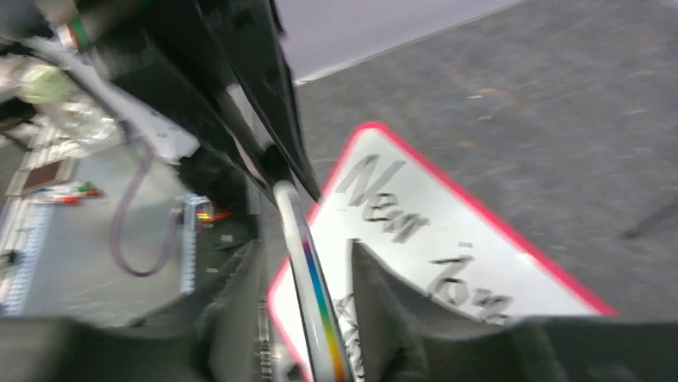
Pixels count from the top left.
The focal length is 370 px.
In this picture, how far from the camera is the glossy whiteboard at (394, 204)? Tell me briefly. That's 0.337 m.
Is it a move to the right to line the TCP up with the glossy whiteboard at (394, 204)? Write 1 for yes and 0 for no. 1
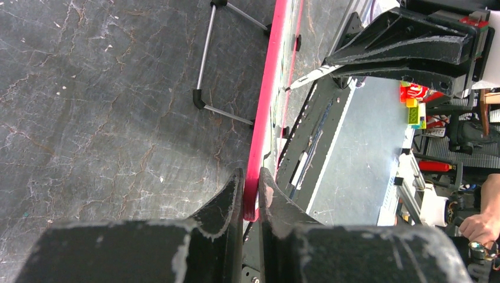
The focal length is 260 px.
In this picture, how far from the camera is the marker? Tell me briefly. That's 0.284 m.
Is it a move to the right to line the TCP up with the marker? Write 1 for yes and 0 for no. 1
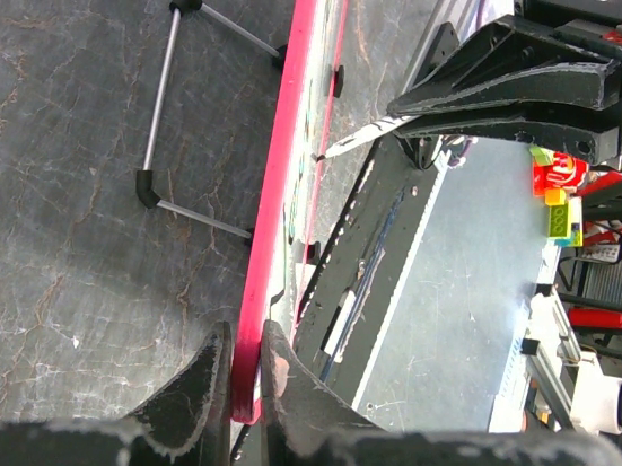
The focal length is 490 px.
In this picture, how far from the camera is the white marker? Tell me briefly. That's 0.317 m.
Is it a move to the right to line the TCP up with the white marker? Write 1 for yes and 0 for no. 1
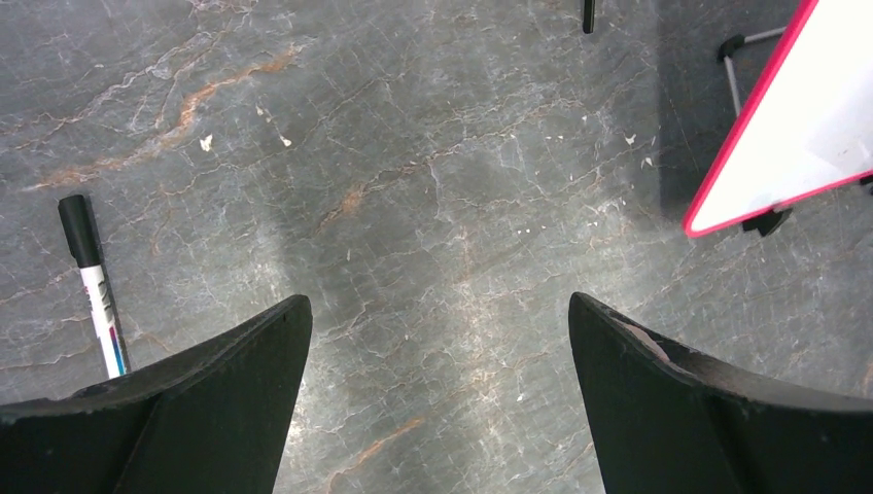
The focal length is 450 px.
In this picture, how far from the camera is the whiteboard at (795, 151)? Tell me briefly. That's 0.325 m.
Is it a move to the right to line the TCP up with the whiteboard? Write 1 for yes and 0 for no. 1
